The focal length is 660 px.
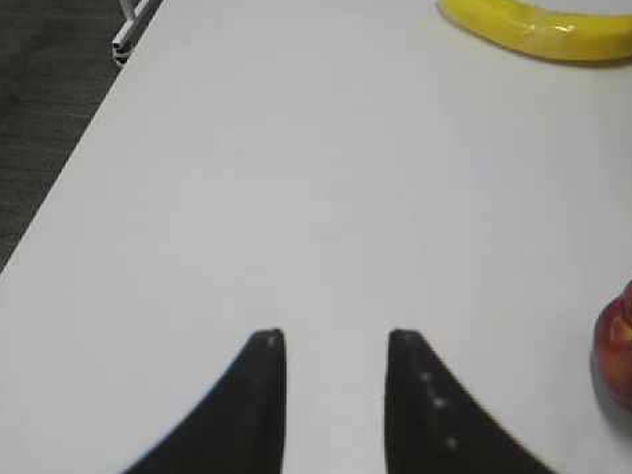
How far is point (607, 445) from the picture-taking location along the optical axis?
31.5 centimetres

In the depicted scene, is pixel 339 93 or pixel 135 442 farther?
pixel 339 93

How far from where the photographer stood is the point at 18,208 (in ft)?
4.698

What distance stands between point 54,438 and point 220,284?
4.59 inches

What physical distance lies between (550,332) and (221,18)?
1.203ft

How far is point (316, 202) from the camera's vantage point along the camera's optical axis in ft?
1.368

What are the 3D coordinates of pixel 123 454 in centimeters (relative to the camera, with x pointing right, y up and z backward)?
(-9.7, -10.9, -34.1)

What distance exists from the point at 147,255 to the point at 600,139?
0.972 ft

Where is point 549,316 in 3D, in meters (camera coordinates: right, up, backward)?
(0.125, -0.042, -0.355)

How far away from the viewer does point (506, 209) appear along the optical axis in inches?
15.67

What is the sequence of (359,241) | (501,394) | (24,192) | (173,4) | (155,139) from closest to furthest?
(501,394), (359,241), (155,139), (173,4), (24,192)

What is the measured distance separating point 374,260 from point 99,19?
65.39 inches

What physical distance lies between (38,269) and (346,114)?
0.741ft

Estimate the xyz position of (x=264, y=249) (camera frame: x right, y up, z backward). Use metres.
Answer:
(-0.031, -0.008, -0.401)

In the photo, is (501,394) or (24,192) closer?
(501,394)

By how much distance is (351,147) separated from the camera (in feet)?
1.450

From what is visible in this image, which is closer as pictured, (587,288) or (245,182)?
(587,288)

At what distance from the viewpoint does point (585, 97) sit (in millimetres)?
446

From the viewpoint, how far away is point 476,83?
467 millimetres

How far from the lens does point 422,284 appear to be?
375mm

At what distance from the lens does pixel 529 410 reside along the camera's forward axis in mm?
329

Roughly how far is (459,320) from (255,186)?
0.159 metres

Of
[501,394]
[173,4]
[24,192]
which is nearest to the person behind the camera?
[501,394]
